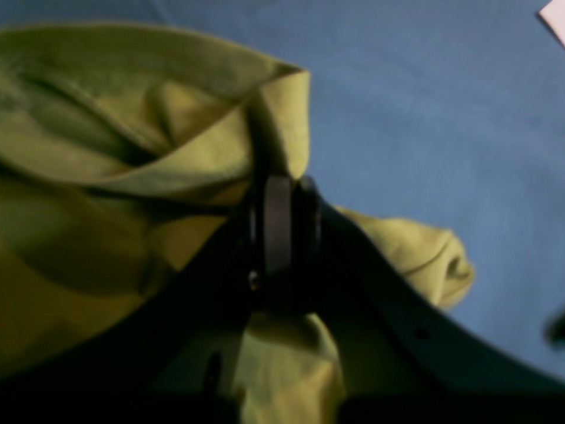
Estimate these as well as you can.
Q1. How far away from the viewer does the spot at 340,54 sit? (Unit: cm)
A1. 19.2 centimeters

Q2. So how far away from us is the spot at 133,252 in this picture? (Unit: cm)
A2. 14.5 centimeters

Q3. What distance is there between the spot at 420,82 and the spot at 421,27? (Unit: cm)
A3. 3.5 centimeters

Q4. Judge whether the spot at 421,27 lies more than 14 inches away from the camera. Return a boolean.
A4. false

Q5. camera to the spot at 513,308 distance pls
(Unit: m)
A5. 0.192 meters

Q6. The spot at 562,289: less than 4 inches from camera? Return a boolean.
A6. false

